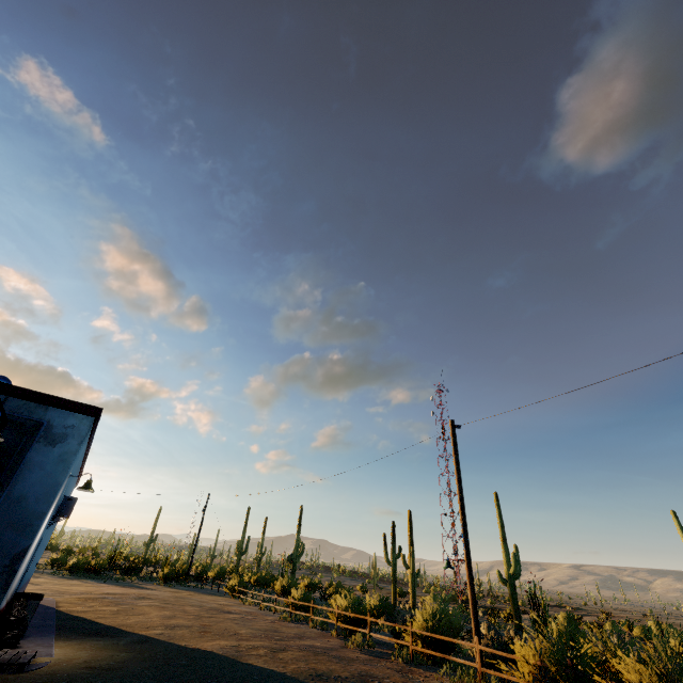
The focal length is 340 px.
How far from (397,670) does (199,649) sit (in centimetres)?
563

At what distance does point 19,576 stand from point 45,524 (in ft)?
3.77

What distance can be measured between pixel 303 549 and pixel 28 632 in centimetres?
3741

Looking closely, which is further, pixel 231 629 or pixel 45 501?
pixel 231 629

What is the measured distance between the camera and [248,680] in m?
6.94

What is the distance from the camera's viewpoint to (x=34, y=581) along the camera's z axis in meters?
24.5

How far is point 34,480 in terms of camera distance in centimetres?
769

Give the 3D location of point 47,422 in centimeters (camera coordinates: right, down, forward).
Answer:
(-710, 195, 825)

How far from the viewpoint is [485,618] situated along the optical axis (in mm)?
39844

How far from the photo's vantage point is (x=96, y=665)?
715 centimetres

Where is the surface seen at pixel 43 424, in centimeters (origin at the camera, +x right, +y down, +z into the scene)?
(-708, 196, 811)

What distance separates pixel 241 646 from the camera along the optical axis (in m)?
9.92

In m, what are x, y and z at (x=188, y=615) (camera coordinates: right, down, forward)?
(-6.67, 11.92, 14.87)

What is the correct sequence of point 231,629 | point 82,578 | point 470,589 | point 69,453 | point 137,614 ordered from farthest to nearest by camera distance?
point 82,578, point 137,614, point 231,629, point 470,589, point 69,453

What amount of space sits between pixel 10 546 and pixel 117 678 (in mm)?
3425

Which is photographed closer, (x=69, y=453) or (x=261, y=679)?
(x=261, y=679)

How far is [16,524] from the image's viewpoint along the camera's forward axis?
725 centimetres

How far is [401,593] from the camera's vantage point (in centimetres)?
6856

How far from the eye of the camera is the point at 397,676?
8.87m

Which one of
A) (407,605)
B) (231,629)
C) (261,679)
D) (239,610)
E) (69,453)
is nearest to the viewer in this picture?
(261,679)

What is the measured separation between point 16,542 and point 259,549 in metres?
57.0

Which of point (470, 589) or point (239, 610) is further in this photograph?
point (239, 610)

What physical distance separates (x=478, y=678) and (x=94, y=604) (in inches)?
662
